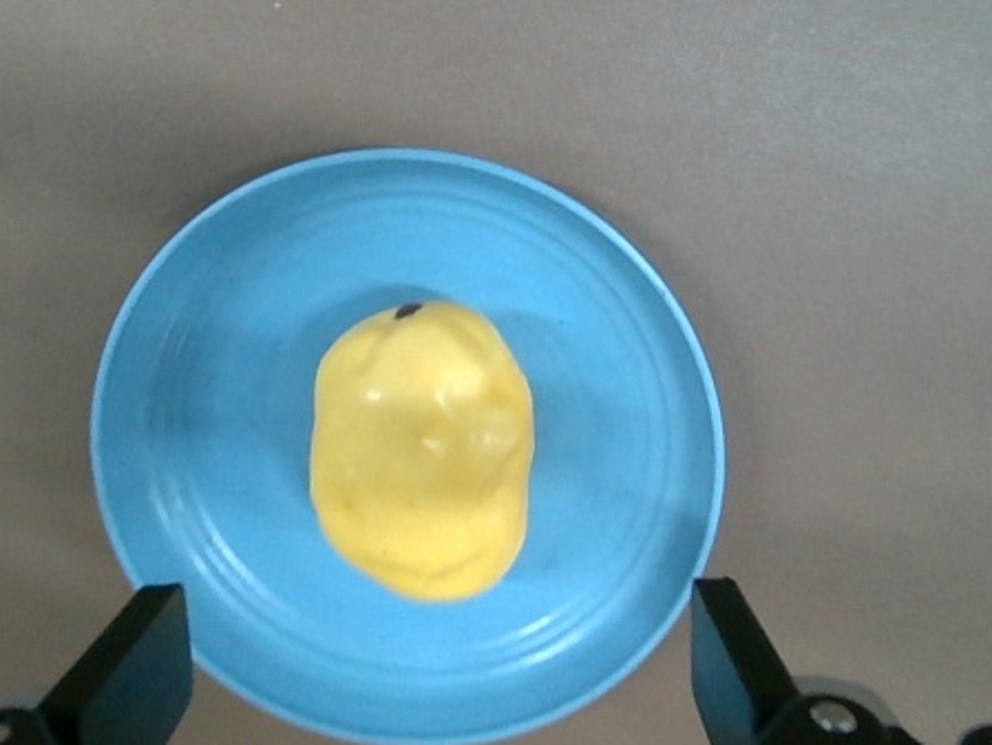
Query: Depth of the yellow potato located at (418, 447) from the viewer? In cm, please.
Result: Roughly 23.0 centimetres.
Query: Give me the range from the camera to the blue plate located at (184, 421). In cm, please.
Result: 27.8 centimetres, roughly.
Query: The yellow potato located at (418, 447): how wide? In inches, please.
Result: I'd say 2.4 inches.
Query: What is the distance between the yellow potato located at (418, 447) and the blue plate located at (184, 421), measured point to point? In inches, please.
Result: Roughly 3.7 inches.
